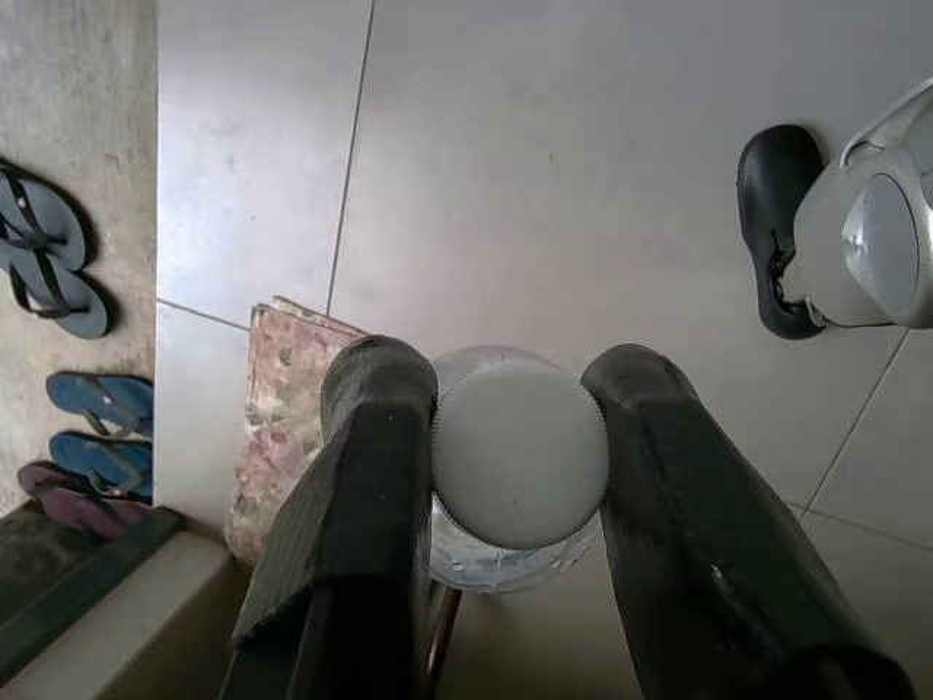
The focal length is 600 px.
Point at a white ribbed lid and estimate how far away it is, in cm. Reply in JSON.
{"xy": [519, 458], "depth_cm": 8.1}
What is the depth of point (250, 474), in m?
0.814
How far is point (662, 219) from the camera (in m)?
0.572
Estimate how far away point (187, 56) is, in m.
0.630
